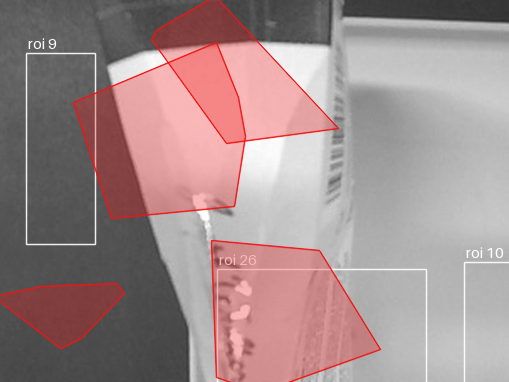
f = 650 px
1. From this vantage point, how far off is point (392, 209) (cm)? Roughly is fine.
The depth is 27 centimeters.
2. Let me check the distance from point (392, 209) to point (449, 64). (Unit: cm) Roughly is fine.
Straight line: 6 centimeters.
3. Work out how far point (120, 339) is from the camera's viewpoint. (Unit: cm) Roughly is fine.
Approximately 28 centimeters.
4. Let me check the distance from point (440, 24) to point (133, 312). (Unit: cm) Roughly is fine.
The distance is about 17 centimeters.
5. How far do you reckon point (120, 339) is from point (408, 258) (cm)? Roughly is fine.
It comes to 13 centimeters.
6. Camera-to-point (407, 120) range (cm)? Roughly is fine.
The depth is 27 centimeters.
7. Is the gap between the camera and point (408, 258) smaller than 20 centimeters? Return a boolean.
false
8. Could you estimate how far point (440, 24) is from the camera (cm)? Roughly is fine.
The depth is 26 centimeters.
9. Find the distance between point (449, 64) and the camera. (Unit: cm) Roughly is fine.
It's roughly 26 centimeters from the lens.
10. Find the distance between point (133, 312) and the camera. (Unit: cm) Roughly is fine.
Maybe 28 centimeters.
